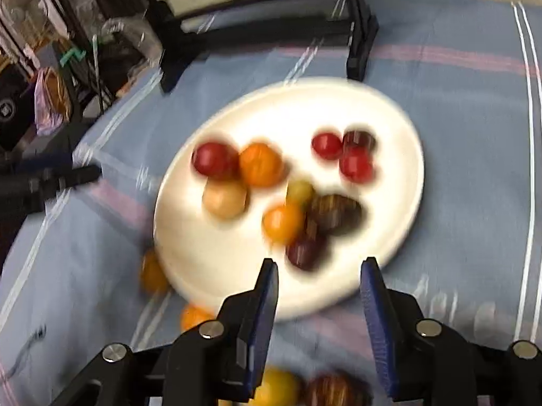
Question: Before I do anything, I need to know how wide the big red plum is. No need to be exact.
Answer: 4 cm

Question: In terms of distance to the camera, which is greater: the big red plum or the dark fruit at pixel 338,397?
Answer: the big red plum

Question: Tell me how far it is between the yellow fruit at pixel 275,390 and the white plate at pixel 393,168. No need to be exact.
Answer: 20 cm

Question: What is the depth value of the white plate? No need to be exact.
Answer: 27 cm

